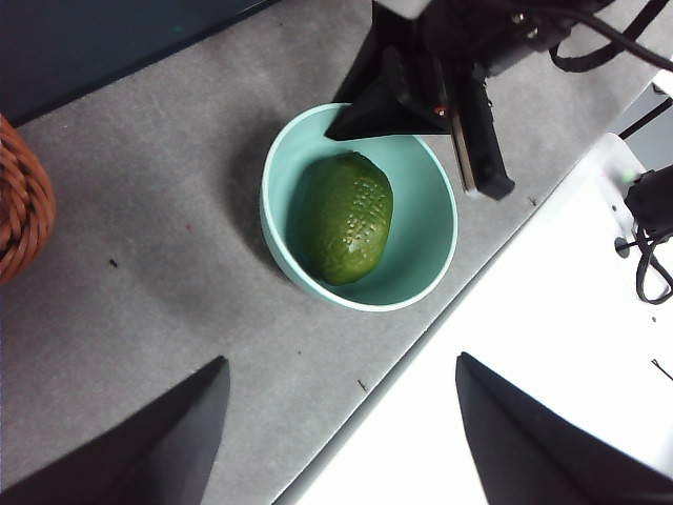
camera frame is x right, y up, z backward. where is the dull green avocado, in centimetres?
(0.2, 2.4, -25.9)
